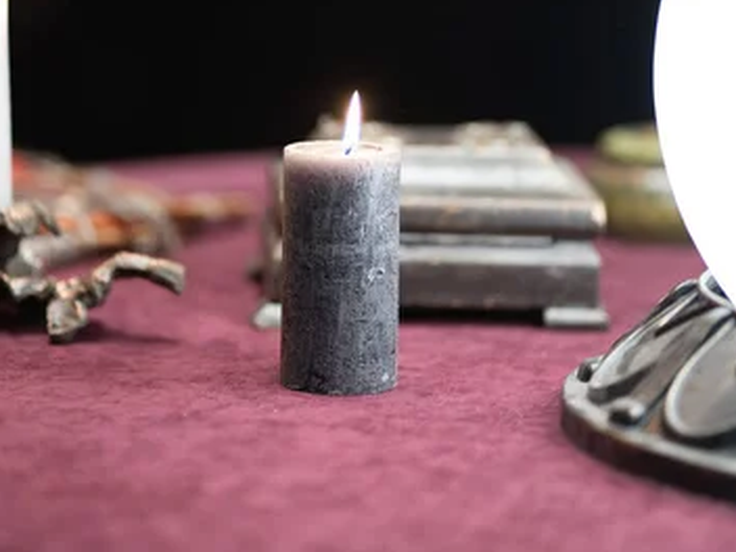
<question>How wide is the lit gray candle at (339,264) from the gripper's point of view in cm? A rough figure will do.</question>
<answer>approximately 4 centimeters</answer>
<question>Can u tell how long the lit gray candle at (339,264) is
In cm, please. A rough figure will do.</question>
<answer>approximately 11 centimeters</answer>
